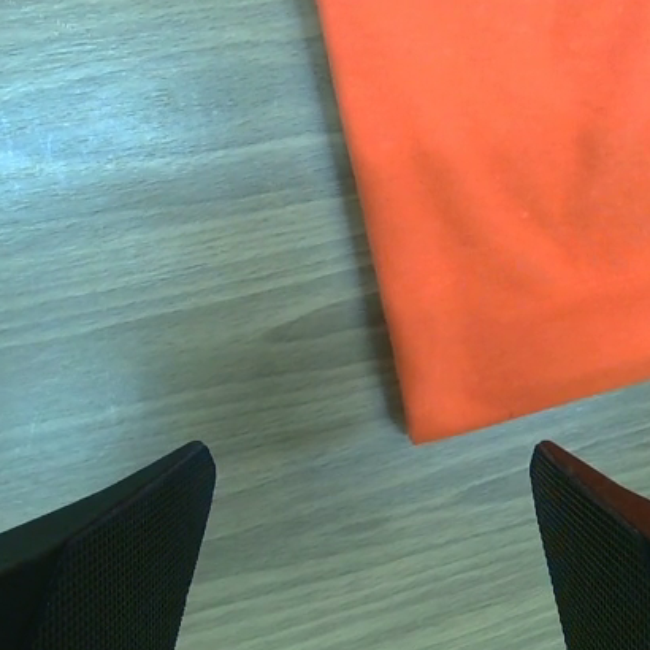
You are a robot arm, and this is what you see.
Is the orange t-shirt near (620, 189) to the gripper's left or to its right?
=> right
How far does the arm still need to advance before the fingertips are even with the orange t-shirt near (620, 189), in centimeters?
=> 8.8cm
